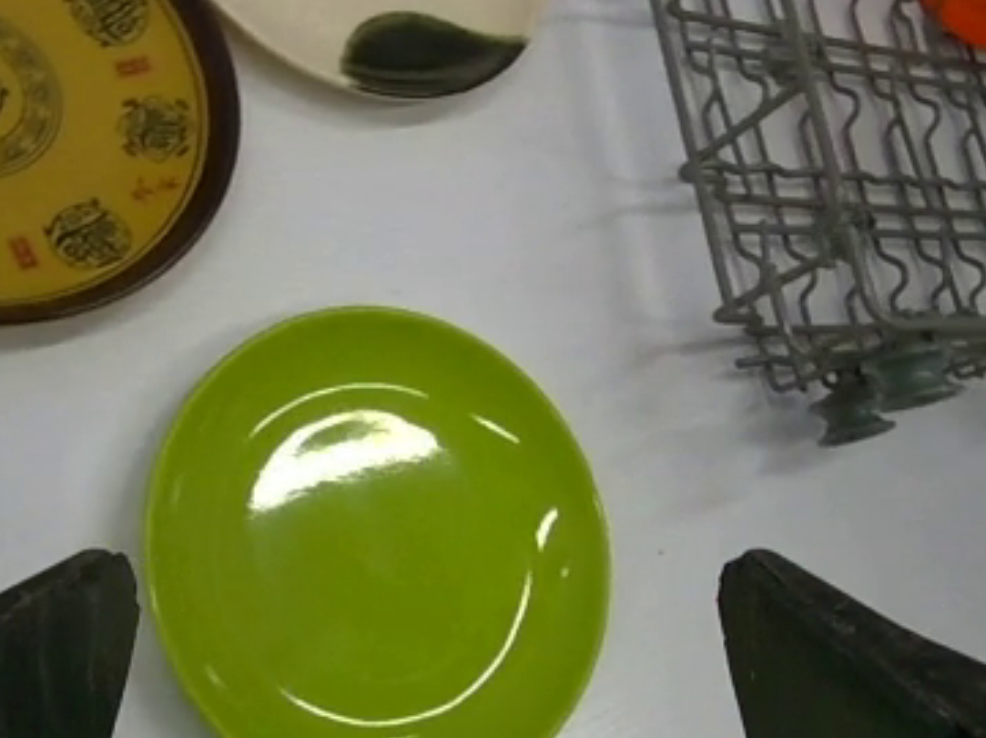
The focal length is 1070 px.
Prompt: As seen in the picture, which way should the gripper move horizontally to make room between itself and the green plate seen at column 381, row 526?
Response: right

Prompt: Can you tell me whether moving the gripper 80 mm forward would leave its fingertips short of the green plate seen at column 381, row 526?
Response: yep

